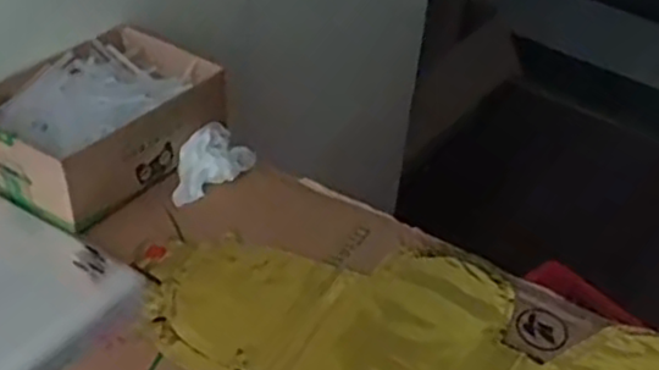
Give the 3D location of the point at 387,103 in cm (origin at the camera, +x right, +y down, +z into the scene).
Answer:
(9.3, -13.1, 128.3)

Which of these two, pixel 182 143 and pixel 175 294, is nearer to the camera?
pixel 175 294

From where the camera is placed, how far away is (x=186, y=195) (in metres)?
0.680

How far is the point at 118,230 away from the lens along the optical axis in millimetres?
637

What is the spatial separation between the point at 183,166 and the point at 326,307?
193mm

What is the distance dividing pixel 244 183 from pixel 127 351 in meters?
0.197

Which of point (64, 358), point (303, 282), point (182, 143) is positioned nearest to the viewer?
point (64, 358)

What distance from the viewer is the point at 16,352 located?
711 mm

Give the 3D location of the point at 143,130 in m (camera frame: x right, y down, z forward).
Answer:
(-0.149, -0.044, 0.652)

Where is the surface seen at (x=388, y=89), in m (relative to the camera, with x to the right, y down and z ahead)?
(0.094, -0.150, 1.270)

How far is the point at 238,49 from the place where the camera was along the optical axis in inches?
49.99

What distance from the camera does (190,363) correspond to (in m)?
0.540

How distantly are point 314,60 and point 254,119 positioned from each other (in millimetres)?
160

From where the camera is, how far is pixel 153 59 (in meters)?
0.747

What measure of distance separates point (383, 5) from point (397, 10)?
2.1 centimetres

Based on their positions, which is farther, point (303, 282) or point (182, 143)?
point (182, 143)

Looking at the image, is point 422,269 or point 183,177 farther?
point 183,177

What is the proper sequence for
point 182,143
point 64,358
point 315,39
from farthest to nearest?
1. point 315,39
2. point 182,143
3. point 64,358

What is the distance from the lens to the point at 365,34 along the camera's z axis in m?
1.185

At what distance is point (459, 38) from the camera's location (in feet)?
4.131

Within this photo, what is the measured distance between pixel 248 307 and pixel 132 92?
0.735 ft

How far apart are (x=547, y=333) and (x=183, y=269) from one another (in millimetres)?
273

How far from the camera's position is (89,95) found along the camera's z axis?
2.222 ft
